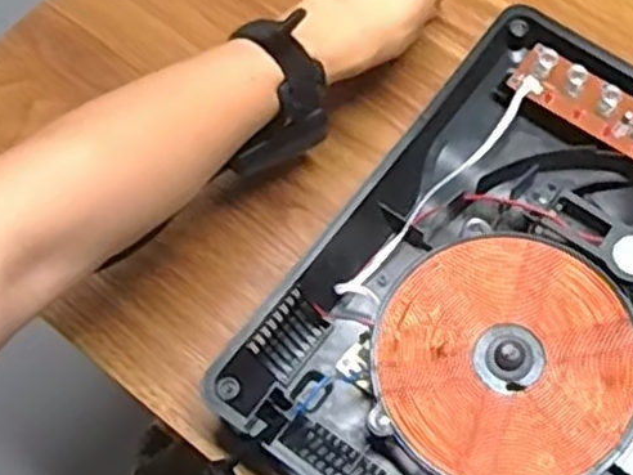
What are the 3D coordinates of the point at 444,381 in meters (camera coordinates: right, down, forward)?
(0.073, 0.083, 0.479)

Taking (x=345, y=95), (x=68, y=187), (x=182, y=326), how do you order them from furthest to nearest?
(x=345, y=95)
(x=182, y=326)
(x=68, y=187)

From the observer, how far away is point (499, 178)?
54.1 centimetres

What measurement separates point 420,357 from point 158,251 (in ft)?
0.678

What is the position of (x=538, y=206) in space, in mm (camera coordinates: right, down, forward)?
(140, -19, 533)

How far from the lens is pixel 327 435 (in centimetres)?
50.8

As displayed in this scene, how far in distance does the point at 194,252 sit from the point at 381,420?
0.628 feet

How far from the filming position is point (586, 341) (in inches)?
19.09

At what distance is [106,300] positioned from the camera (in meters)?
0.581

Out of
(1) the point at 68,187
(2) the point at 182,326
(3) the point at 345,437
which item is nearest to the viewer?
(1) the point at 68,187

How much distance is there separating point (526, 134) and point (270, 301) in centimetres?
21.2

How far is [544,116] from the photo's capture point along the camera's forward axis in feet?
1.828

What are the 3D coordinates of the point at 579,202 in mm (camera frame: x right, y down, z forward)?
(166, -22, 532)

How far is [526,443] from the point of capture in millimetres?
460

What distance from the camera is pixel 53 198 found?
40.3 centimetres

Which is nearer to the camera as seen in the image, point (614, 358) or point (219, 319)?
point (614, 358)

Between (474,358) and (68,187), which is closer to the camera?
(68,187)

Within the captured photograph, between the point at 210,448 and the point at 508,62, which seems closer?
the point at 210,448

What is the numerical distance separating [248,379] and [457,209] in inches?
6.88

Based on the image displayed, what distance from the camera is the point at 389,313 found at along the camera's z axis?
1.653 ft

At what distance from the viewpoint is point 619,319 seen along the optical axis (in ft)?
1.603

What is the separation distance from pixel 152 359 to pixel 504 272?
236mm

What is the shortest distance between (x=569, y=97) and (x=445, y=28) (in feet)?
0.446
